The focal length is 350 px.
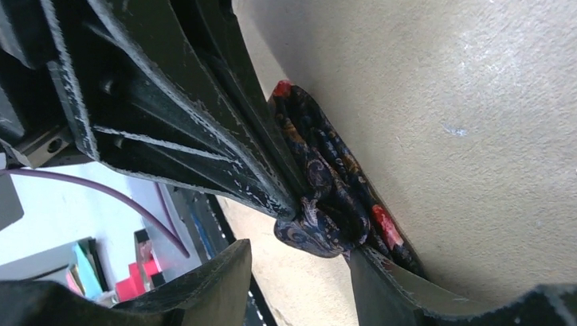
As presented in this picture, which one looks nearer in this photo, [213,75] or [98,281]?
[213,75]

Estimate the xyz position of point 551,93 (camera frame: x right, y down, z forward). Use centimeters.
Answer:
(6.3, -1.7, 7.9)

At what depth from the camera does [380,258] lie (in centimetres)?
11.6

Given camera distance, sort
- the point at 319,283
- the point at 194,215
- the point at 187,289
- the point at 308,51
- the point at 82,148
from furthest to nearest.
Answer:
the point at 194,215, the point at 319,283, the point at 308,51, the point at 82,148, the point at 187,289

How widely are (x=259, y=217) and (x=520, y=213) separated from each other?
0.601 feet

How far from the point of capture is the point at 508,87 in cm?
8.7

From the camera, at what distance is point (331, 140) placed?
0.150 meters

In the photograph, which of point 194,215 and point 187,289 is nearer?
point 187,289

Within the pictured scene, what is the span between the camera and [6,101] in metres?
0.110

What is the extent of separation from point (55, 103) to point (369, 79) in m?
0.112

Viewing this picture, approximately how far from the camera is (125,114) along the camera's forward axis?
0.122 meters

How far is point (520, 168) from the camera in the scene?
0.295 feet

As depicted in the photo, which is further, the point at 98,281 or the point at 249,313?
the point at 98,281

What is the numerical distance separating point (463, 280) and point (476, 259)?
0.037 feet

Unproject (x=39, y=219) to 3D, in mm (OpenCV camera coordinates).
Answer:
(-1730, 391, 2462)

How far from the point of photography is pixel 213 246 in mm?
369

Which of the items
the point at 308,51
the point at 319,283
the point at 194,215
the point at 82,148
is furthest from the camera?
the point at 194,215

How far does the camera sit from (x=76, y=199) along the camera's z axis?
2548mm

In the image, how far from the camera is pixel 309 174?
0.464 ft

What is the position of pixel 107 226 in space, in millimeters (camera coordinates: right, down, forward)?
(-1268, 446, 2482)

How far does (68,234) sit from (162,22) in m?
2.894

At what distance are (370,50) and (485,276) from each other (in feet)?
0.281

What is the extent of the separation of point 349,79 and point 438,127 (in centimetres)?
4.3
